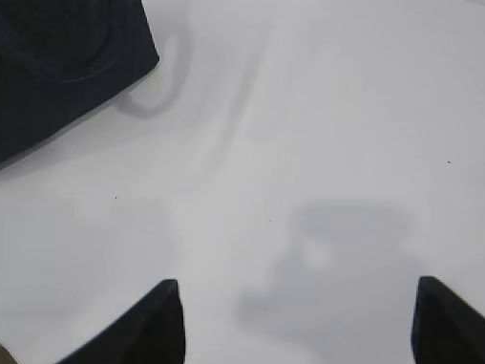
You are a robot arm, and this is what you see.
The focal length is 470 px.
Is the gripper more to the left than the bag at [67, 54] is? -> Nope.
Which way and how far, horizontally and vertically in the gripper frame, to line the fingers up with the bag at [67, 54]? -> It's 16.3 centimeters left and 3.5 centimeters up.
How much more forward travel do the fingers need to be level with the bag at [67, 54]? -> 26.6 centimeters or so.
